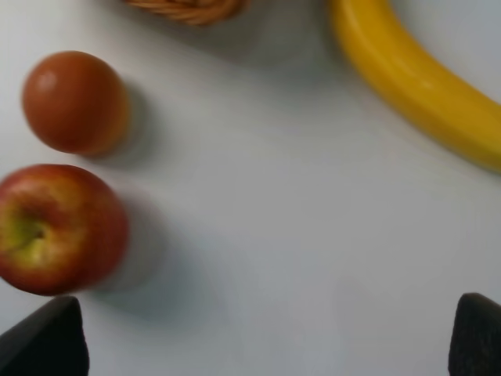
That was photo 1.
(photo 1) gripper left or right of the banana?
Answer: left
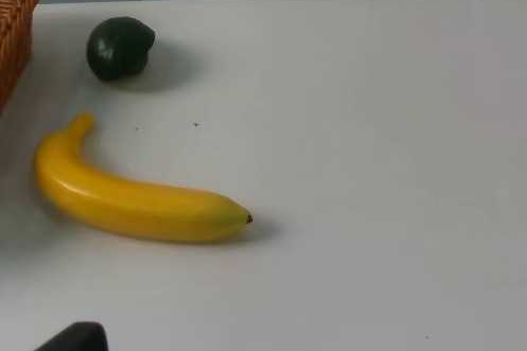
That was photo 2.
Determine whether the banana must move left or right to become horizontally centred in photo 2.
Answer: right
